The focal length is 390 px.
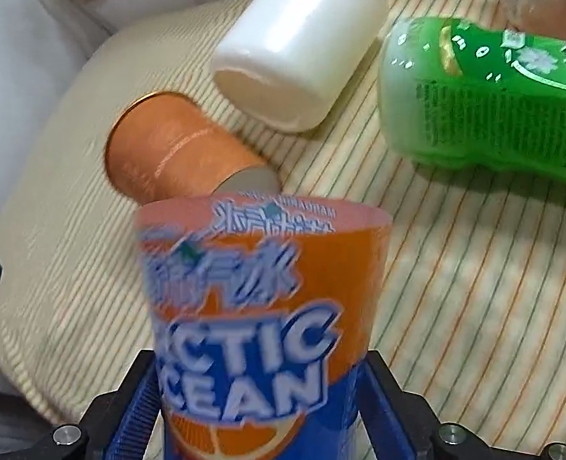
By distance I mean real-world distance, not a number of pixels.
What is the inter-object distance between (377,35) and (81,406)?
307 millimetres

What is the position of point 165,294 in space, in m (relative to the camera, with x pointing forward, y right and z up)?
(0.078, -0.025, -0.013)

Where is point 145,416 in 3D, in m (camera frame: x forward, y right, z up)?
(0.089, -0.035, -0.048)

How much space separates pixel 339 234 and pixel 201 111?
0.501 feet

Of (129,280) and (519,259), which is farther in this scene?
(129,280)

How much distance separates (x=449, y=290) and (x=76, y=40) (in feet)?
2.132

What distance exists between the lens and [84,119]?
40.4 centimetres

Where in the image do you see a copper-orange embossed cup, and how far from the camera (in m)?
[170, 152], 0.176 m

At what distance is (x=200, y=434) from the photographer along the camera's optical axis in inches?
3.15

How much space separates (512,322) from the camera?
131 mm

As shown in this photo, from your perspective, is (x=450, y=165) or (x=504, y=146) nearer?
(x=504, y=146)

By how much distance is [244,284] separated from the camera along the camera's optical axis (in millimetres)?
73

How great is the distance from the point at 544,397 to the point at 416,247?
8.4 centimetres

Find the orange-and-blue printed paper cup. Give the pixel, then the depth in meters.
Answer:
(260, 388), 0.077 meters

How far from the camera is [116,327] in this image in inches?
9.01

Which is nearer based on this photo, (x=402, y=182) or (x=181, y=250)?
(x=181, y=250)

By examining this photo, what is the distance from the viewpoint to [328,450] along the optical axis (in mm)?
86

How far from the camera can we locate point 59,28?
1.637 ft

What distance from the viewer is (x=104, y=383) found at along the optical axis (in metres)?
0.212
